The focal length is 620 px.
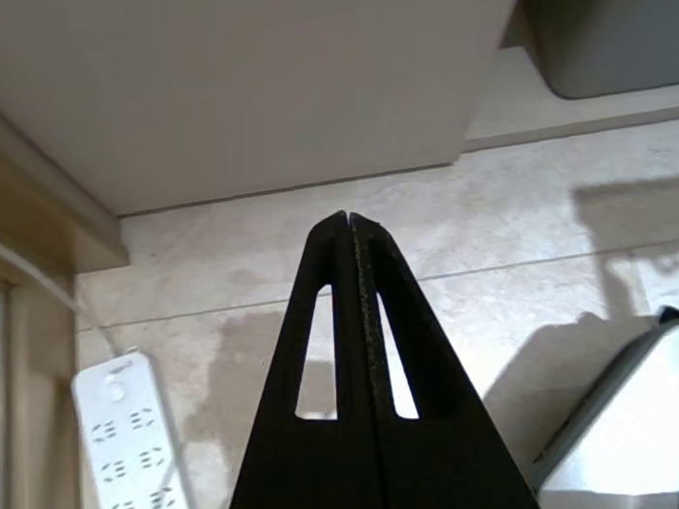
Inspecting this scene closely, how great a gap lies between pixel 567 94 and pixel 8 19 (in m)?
0.579

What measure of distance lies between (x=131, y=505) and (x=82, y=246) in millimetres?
281

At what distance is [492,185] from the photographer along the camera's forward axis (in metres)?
0.749

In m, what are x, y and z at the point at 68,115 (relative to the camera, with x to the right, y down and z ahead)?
(-0.224, -0.115, 0.496)

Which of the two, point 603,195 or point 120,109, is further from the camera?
point 603,195

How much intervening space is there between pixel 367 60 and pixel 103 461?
1.623ft

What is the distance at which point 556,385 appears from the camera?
2.254 feet

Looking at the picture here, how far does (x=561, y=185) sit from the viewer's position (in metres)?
0.747

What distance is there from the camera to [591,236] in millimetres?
730

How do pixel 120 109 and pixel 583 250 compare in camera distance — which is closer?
pixel 120 109

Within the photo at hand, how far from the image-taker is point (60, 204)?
1.875ft

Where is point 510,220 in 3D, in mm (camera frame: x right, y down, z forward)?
(195, -40, 738)

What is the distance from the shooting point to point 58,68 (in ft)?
1.434

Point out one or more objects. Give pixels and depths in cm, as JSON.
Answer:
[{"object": "white power strip", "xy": [136, 460], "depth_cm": 65.3}]

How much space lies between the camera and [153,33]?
423mm

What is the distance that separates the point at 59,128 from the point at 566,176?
556 millimetres

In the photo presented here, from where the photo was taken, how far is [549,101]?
0.733 metres
